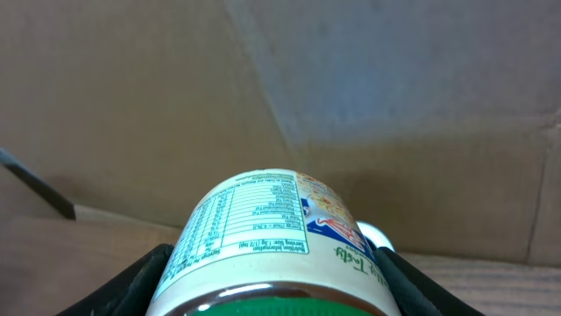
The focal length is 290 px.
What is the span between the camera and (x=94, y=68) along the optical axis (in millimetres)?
229

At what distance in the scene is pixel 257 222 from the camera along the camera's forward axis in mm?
75

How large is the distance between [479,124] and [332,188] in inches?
4.08

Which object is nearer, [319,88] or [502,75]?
[502,75]

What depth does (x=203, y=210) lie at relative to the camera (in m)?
0.090

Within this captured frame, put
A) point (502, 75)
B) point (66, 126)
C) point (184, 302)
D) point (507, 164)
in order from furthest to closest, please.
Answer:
point (66, 126) → point (507, 164) → point (502, 75) → point (184, 302)

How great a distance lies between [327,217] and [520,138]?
128mm

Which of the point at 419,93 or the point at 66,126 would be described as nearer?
the point at 419,93

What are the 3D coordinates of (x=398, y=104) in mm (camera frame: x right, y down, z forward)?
(66, -29, 155)

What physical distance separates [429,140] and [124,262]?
381mm

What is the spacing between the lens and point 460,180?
172 millimetres

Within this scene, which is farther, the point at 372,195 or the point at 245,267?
the point at 372,195

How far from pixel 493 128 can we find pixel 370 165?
70mm

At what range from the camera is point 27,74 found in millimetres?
270

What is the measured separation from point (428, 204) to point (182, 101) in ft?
0.632

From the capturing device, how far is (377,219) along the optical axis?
0.225 meters

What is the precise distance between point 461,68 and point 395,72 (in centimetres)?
2.9

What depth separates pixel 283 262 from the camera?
0.210 feet

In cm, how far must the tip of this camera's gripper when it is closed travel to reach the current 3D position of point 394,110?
11.0

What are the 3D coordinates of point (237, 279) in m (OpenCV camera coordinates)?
(-0.009, 0.026, 0.061)

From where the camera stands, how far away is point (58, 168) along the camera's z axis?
40.6cm

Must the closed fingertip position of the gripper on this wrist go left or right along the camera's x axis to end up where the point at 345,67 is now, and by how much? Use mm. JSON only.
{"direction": "right", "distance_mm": 37}

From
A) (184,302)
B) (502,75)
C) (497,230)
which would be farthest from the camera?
(497,230)

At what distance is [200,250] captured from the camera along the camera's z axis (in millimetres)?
72

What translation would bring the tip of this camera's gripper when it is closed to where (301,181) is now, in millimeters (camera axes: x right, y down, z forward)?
(8, -27, 0)

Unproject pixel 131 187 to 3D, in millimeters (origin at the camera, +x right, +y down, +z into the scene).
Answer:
(-184, 38, 355)

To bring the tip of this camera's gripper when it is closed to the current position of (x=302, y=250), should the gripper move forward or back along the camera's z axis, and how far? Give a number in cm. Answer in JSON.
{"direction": "back", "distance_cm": 2.7}
